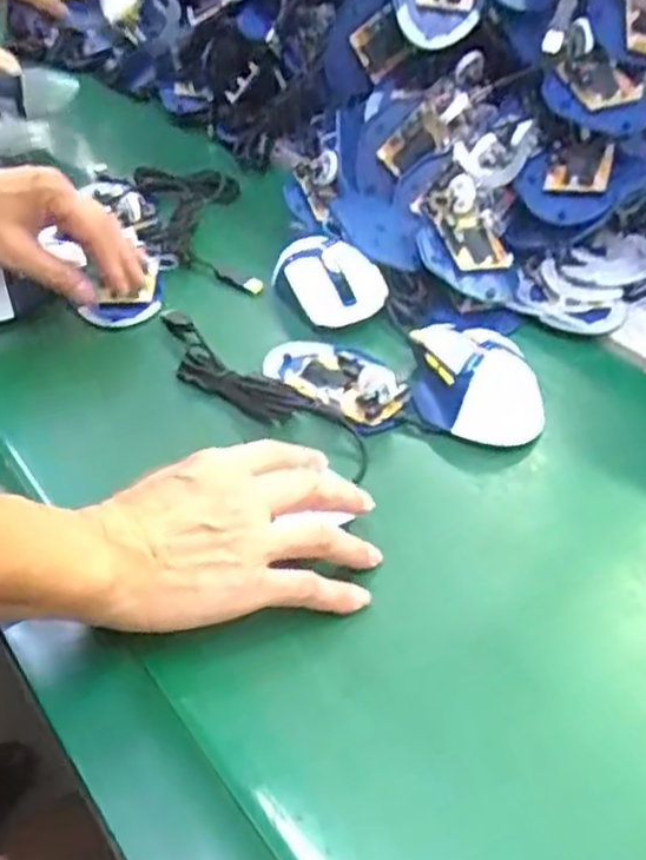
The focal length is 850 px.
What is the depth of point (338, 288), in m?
0.638
